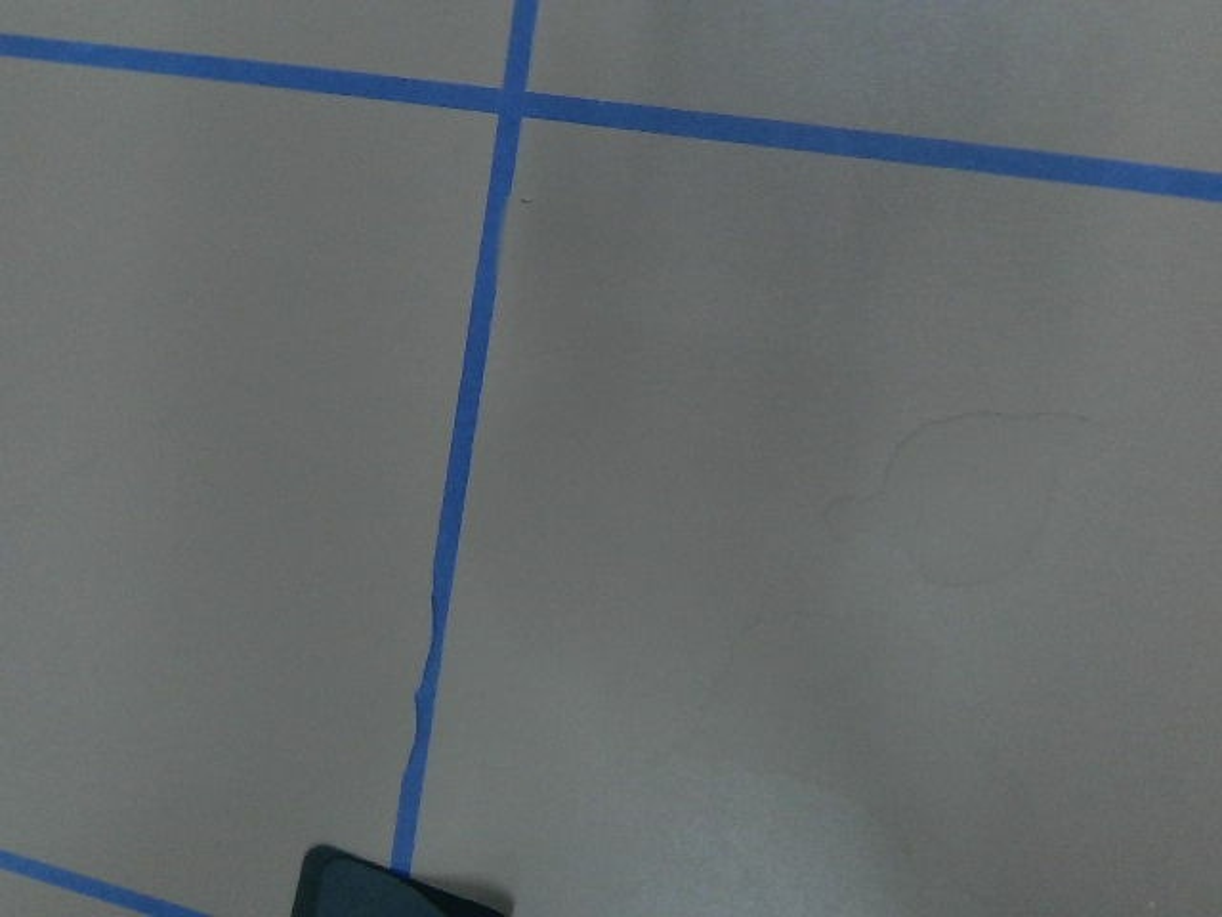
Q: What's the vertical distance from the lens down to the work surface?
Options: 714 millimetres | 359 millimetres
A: 359 millimetres
